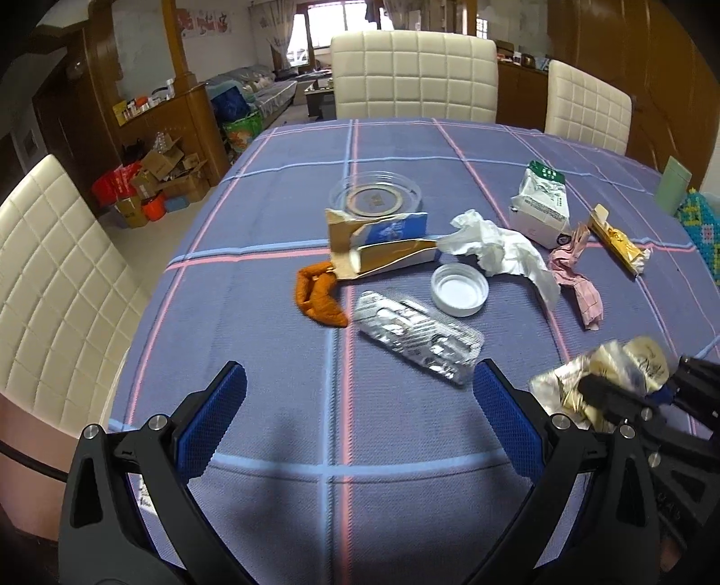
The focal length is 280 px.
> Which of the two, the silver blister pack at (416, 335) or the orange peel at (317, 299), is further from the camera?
The orange peel is more distant.
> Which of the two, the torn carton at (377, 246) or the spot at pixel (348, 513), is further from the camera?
The torn carton at (377, 246) is more distant.
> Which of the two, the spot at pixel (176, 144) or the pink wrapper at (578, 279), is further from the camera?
The spot at pixel (176, 144) is more distant.
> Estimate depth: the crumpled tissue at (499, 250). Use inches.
6.8in, roughly.
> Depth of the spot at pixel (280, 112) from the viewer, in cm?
That's 310.8cm.
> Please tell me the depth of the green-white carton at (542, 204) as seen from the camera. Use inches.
Close to 7.4in.
